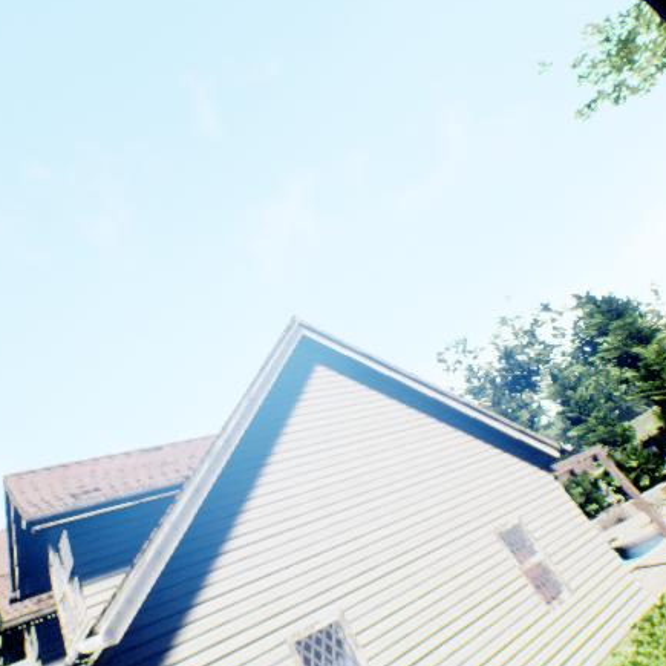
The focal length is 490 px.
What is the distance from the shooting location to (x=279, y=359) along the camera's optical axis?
940cm

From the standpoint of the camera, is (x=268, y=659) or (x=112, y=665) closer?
(x=112, y=665)

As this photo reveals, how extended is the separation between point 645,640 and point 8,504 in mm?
10957

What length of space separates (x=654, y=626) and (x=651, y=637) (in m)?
0.41

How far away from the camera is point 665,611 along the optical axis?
9.51 meters

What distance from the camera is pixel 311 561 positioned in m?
7.19

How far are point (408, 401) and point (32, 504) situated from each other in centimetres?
767

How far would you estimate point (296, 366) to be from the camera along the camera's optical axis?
10136 millimetres

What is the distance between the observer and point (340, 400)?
1011 cm

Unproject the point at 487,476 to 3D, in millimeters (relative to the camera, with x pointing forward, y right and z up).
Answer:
(10781, 3193, -3090)

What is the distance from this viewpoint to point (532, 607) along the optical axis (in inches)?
348

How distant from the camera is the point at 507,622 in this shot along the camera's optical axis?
832 cm

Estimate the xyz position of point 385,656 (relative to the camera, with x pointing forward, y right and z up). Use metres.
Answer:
(6.77, 0.69, -4.52)

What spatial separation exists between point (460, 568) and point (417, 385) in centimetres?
387

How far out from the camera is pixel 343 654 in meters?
6.82

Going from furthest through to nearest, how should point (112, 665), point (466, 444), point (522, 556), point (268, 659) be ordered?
point (466, 444), point (522, 556), point (268, 659), point (112, 665)

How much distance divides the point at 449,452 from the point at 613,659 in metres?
4.22

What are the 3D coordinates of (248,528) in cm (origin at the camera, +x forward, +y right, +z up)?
(701, -128, -291)

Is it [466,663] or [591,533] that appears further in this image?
[591,533]

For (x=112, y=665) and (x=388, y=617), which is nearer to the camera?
(x=112, y=665)

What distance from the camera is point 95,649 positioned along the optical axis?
15.1ft

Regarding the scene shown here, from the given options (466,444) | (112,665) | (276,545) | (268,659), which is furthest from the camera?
(466,444)

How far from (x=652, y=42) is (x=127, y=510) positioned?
3407cm
